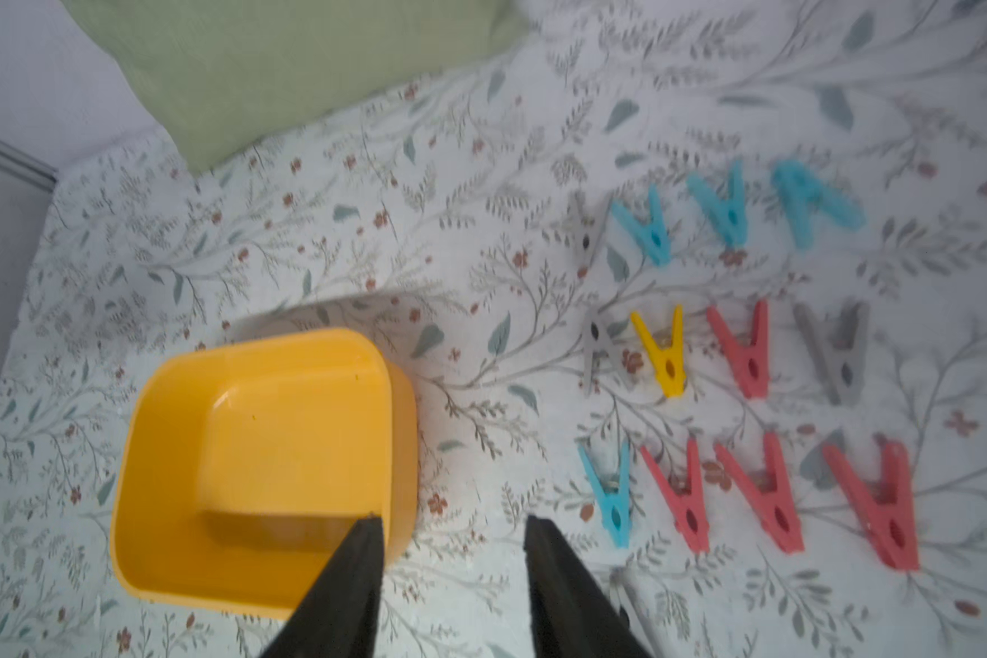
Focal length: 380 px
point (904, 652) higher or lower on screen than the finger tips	Lower.
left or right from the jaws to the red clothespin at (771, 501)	Right.
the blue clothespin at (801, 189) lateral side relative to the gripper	Right.
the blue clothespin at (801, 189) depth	23.1 cm.
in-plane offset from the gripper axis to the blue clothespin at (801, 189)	Right by 21.4 cm / up by 5.6 cm.
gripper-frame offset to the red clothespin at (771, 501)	Right by 17.0 cm / down by 7.9 cm / forward by 8.0 cm.
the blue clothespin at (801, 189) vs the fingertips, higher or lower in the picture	Higher.
